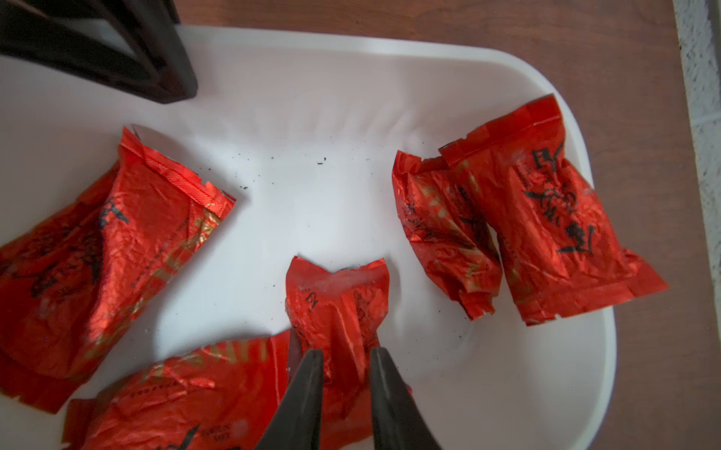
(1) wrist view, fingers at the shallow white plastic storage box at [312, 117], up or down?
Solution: The answer is up.
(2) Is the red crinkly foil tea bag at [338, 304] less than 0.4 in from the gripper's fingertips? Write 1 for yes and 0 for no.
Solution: 0
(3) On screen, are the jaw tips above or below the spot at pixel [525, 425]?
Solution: In the photo, the jaw tips are above the spot at pixel [525, 425].
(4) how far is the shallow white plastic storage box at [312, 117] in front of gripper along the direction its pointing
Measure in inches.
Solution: 2.8 in in the pointing direction.
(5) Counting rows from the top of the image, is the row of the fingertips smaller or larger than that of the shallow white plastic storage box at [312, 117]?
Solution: The row number is larger for the fingertips.
